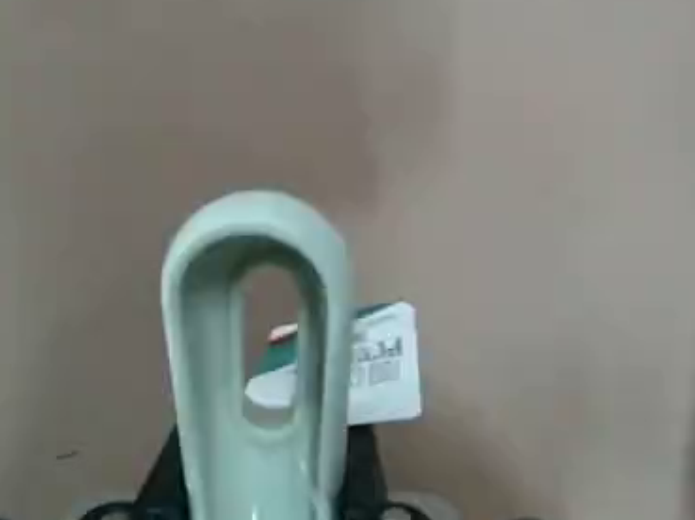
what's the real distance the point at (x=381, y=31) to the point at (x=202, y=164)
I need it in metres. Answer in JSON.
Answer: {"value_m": 0.075}
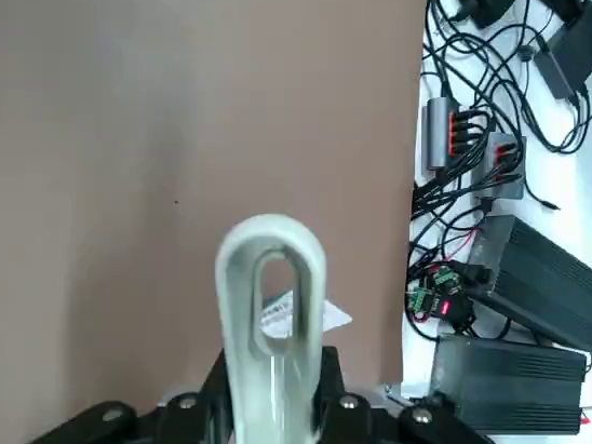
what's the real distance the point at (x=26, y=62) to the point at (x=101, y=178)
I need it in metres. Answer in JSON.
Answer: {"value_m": 0.120}
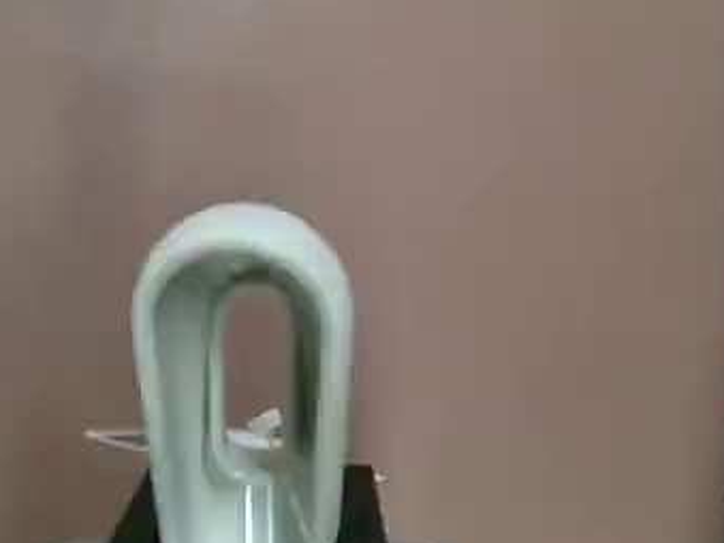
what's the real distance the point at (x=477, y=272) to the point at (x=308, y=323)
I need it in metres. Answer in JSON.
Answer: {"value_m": 0.346}
